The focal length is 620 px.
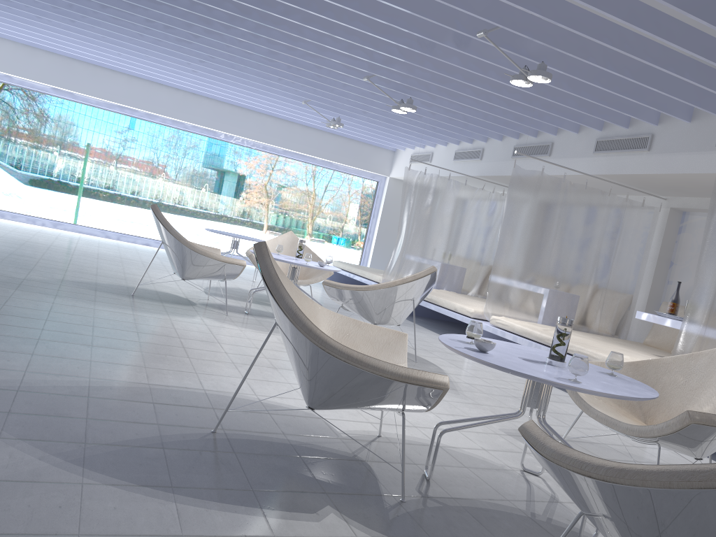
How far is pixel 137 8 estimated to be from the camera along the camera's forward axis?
5.87 m

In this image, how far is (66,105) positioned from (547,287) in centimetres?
852

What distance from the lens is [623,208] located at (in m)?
6.53

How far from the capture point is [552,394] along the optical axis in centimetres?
471

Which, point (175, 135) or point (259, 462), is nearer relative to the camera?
point (259, 462)

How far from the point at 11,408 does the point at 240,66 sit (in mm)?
5892

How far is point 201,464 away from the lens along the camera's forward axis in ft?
6.77

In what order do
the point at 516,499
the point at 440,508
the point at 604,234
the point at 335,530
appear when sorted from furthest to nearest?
the point at 604,234
the point at 516,499
the point at 440,508
the point at 335,530

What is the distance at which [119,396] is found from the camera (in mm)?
2553

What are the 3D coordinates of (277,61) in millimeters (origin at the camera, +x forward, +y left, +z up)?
(6778, 883, 2259)

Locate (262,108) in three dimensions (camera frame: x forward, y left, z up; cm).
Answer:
(956, 147, 247)

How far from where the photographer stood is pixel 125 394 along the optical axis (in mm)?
2586

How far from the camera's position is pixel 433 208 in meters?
8.12

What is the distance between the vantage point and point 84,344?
3.22 m

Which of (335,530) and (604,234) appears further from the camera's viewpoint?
(604,234)

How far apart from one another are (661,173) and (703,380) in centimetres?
312

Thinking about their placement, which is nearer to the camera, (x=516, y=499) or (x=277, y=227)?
(x=516, y=499)

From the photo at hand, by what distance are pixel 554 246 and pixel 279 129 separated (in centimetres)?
543

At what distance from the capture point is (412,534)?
6.22ft

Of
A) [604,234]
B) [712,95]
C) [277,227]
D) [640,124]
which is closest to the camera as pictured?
[712,95]

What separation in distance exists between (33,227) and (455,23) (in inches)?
267

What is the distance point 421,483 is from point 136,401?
3.91 ft

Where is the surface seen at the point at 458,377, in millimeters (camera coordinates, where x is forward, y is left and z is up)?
(4578, -741, -803)
